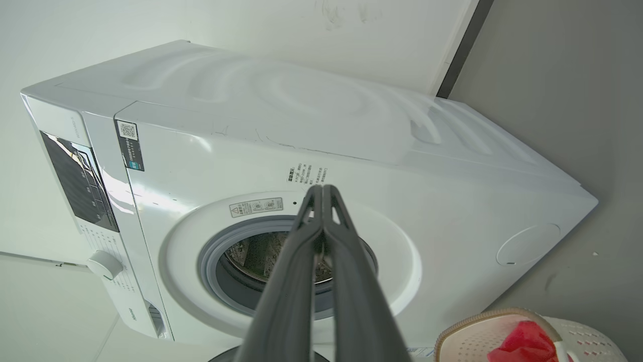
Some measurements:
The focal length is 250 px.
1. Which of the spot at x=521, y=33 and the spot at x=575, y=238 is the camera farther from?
Probably the spot at x=521, y=33.
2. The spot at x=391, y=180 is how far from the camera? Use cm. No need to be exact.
About 33 centimetres.
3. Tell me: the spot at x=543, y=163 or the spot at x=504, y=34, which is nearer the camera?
The spot at x=543, y=163 is closest.
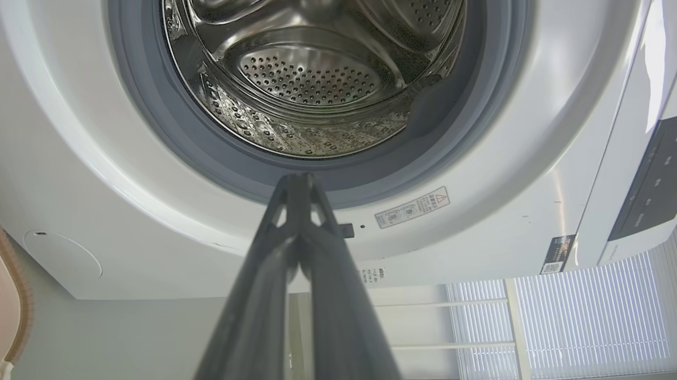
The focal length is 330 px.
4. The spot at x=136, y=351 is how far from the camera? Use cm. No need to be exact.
About 65 centimetres.
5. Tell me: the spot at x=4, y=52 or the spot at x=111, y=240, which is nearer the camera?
The spot at x=4, y=52 is closest.
